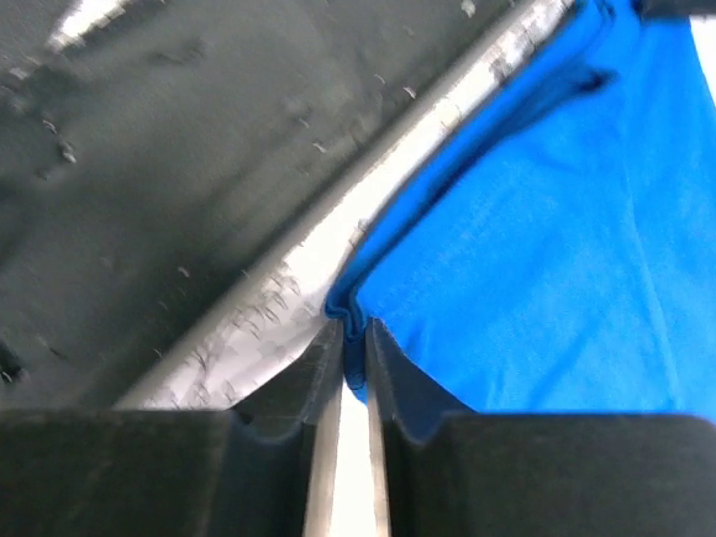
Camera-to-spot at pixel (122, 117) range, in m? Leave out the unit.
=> 0.119
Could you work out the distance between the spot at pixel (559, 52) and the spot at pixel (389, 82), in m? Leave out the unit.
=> 0.073
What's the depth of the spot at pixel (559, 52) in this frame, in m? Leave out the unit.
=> 0.178
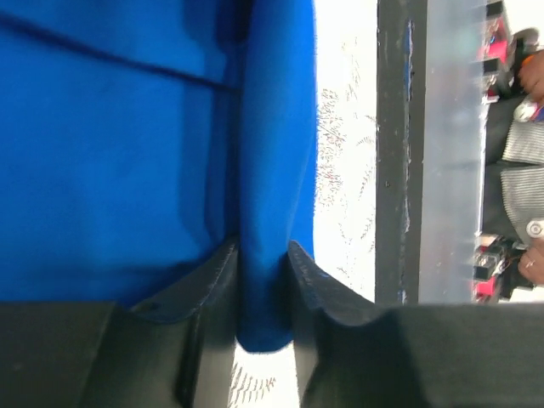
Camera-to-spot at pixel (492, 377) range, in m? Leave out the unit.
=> 0.029
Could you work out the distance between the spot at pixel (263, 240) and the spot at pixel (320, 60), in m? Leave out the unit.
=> 0.137
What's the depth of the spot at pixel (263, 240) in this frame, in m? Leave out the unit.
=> 0.127
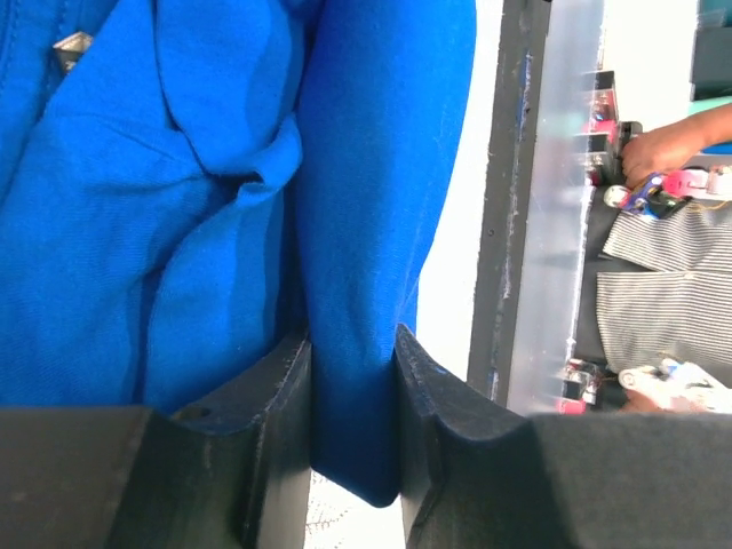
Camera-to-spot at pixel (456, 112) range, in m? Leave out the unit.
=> 0.138
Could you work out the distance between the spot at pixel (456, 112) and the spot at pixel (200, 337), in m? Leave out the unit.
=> 0.100
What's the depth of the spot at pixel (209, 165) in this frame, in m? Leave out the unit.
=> 0.116
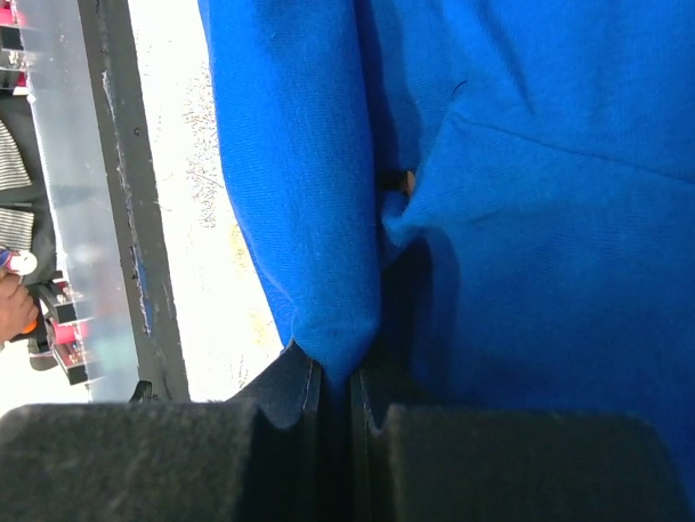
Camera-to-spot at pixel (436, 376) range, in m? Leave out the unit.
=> 0.117
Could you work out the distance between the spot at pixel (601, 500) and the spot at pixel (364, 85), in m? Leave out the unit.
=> 0.104
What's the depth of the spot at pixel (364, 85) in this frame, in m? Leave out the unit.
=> 0.113
